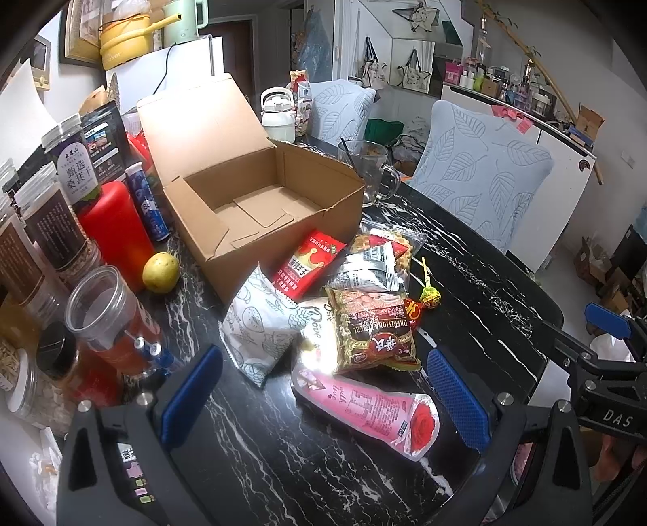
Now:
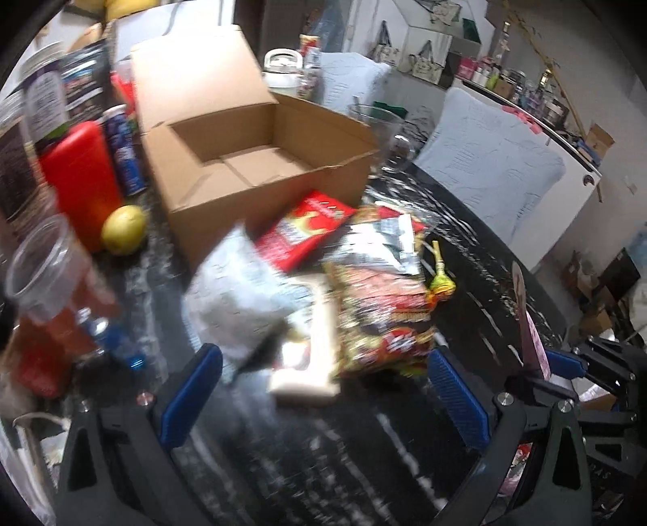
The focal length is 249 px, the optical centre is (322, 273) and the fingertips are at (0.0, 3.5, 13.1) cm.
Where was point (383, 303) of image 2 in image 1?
[369, 315]
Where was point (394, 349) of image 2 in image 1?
[379, 349]
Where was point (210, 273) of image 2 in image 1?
[238, 305]
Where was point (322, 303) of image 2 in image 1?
[327, 319]
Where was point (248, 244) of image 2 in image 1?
[266, 280]
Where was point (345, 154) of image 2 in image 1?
[338, 193]
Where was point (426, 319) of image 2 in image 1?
[404, 324]
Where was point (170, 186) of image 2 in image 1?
[198, 238]
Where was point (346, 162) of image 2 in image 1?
[337, 203]
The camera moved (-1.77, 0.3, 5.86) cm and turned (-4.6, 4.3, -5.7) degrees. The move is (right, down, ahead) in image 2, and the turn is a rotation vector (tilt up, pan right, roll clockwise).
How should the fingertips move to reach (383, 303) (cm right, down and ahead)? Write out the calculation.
Same point in image 1: (369, 315)
Lens distortion: small
Without the rotation = (369, 315) rotated by (4.6, -4.3, 5.7) degrees = (346, 298)
Disparity in x = 346 - 383 = -37 px
Pixels from centre = 346 - 322 = 24 px
Depth = (focal length · move right - pixels from centre · move ahead) / disparity = (249 · (-1.77) - 24 · 5.86) / (-37) = (-440.73 - 140.64) / (-37) = -581.37 / (-37) = 15.7 cm
Right of the camera = (x - centre x) · depth / focal length = (383 - 322) · 15.7 / 249 = 3.8 cm
Down from the camera = (y - centre y) · depth / focal length = (303 - 273) · 15.7 / 249 = 1.9 cm
From the fingertips = (right, down, depth) - fingertips = (3.8, 1.9, 15.7) - (0.0, 3.5, 13.1) = (3.8, -1.6, 2.6) cm
If I closed now, would that point be between the fingertips? no
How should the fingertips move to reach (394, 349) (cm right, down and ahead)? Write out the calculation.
Same point in image 1: (379, 349)
Lens distortion: small
Without the rotation = (379, 349) rotated by (4.6, -4.3, 5.7) degrees = (352, 331)
Disparity in x = 352 - 394 = -42 px
Pixels from centre = 352 - 322 = 30 px
Depth = (focal length · move right - pixels from centre · move ahead) / disparity = (249 · (-1.77) - 30 · 5.86) / (-42) = (-440.73 - 175.8) / (-42) = -616.53 / (-42) = 14.7 cm
Right of the camera ≈ 4.5 cm
Down from the camera ≈ 4.8 cm
From the fingertips = (right, down, depth) - fingertips = (4.5, 4.8, 14.7) - (0.0, 3.5, 13.1) = (4.5, 1.3, 1.6) cm
If I closed now, would that point be between the fingertips? maybe
